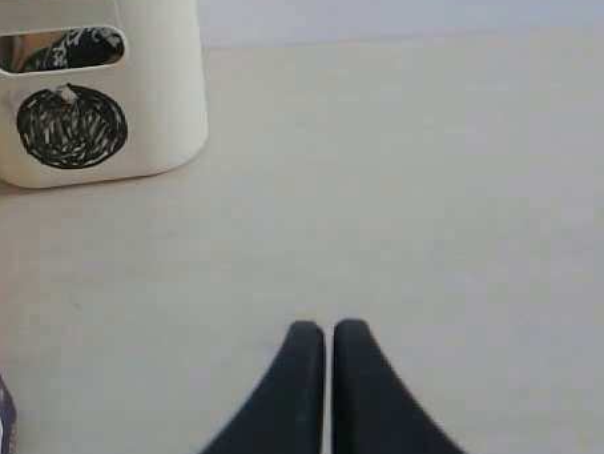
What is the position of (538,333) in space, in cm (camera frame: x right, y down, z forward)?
(12.4, 5.6, 34.4)

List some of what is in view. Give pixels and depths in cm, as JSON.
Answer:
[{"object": "circle bin", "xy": [73, 47], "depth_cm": 46.9}]

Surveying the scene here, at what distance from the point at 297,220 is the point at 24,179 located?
0.198m

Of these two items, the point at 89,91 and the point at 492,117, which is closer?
the point at 89,91

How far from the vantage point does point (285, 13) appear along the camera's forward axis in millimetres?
643

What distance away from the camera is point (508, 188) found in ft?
1.472

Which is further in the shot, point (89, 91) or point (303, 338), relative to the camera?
point (89, 91)

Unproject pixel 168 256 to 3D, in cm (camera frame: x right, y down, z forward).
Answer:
(-8.3, 1.8, 41.6)

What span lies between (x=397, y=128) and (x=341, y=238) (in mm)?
146

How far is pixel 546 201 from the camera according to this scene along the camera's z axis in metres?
0.434

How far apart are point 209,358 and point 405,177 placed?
0.653 feet

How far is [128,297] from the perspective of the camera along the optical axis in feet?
1.276

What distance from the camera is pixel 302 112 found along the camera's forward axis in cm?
55.2

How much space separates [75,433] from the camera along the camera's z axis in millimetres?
319

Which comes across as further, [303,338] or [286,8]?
[286,8]

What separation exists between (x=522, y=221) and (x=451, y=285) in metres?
0.080

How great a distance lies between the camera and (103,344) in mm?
361

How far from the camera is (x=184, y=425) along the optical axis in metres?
0.317
